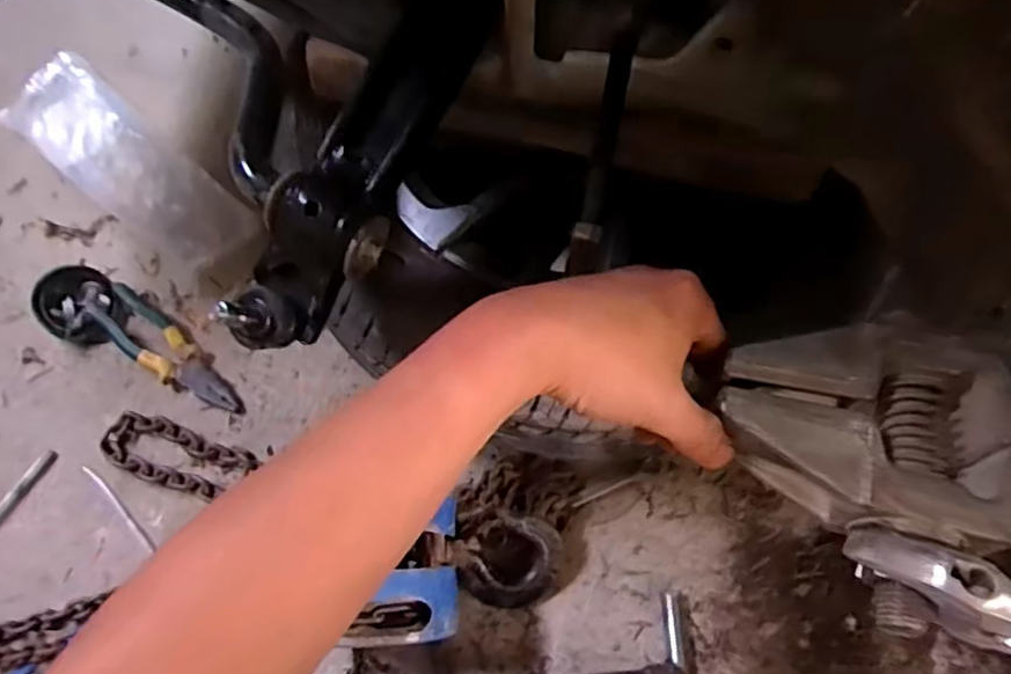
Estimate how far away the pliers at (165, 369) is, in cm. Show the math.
Opposite edges: (85, 288), (245, 411)
True span across the view ≈ 21.2 cm
Span in the image = √((245 - 85)² + (411 - 288)²) = 202 px
Focal length ≈ 690 px
Distance = focal length · true span / span in the image = 690 · 21.2 / 202 = 72.4 cm
